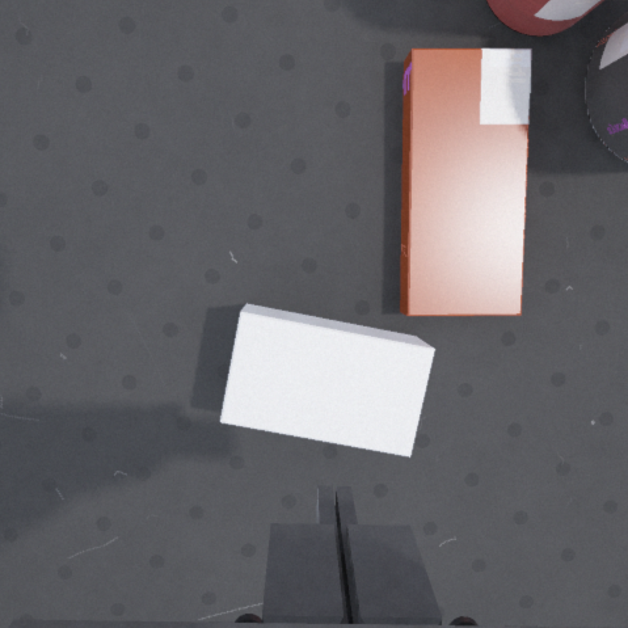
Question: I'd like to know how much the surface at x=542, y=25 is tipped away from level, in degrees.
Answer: 90 degrees

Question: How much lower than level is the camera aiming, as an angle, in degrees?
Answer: 83 degrees

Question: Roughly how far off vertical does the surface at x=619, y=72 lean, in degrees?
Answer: 0 degrees

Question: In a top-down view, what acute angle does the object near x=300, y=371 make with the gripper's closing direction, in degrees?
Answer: 10 degrees

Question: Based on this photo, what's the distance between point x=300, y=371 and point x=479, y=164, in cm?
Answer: 11.7 centimeters

